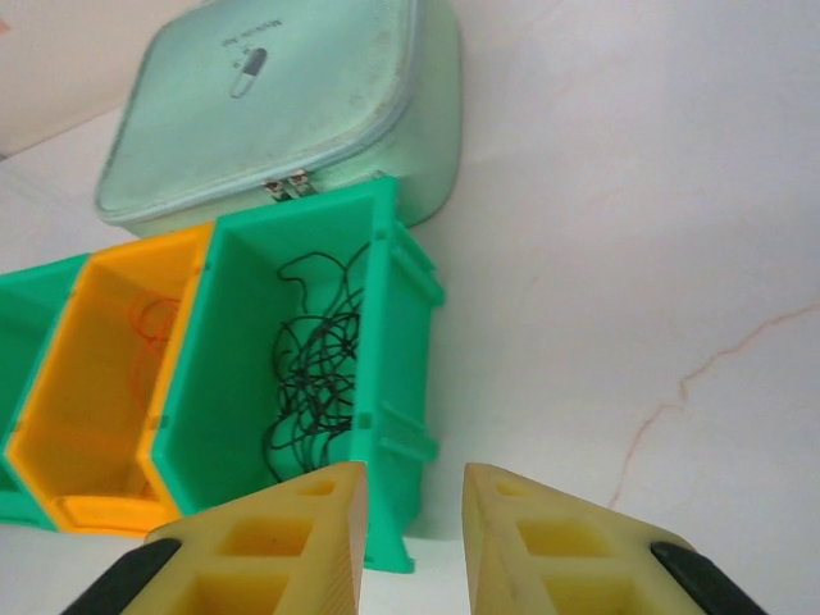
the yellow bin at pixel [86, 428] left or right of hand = left
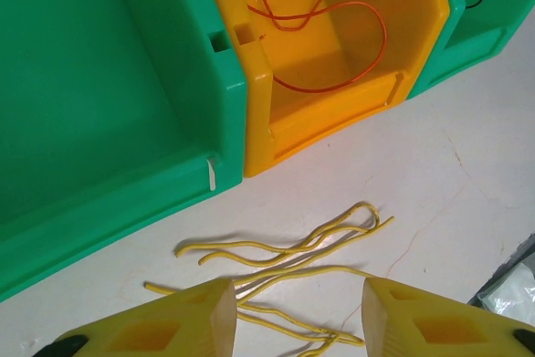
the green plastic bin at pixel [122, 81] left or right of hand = left
